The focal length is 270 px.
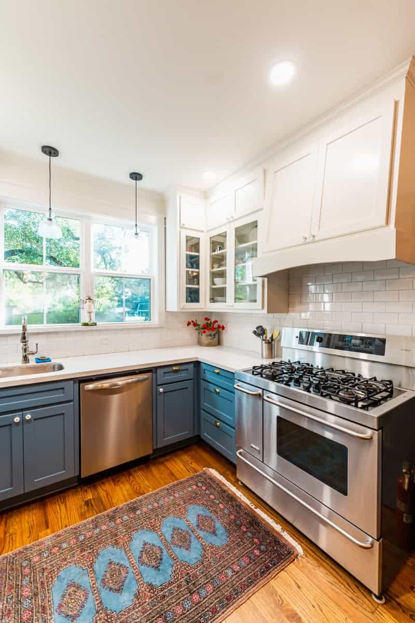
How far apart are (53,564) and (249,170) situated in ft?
10.3

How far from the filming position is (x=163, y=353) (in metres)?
2.86

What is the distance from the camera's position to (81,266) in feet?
9.32

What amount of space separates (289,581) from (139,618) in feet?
2.47

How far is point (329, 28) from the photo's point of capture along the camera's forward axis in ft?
4.27

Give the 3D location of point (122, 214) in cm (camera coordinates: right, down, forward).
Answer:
(-93, -106, 299)

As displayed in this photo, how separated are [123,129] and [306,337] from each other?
2132 mm

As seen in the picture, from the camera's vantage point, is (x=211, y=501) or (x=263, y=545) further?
(x=211, y=501)

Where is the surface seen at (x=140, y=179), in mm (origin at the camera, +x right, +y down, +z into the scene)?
(-696, -1368, 2836)

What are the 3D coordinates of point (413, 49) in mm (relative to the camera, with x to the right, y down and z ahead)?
(1057, -1344, 1403)

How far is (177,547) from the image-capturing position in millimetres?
1596

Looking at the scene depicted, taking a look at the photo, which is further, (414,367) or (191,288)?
(191,288)

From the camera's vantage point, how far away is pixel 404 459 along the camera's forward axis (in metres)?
1.48

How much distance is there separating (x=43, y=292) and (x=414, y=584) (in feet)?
10.9

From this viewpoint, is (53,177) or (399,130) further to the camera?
(53,177)

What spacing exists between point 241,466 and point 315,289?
1538 millimetres

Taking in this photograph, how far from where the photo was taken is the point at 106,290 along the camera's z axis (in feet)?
9.81

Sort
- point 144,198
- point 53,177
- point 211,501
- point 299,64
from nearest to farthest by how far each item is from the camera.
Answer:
point 299,64 → point 211,501 → point 53,177 → point 144,198

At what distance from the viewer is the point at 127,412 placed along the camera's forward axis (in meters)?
2.33

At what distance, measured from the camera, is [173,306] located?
308 cm

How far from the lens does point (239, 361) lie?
2.48 metres

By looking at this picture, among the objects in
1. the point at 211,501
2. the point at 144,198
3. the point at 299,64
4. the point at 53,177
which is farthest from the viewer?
the point at 144,198

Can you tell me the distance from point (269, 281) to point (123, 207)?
5.92ft
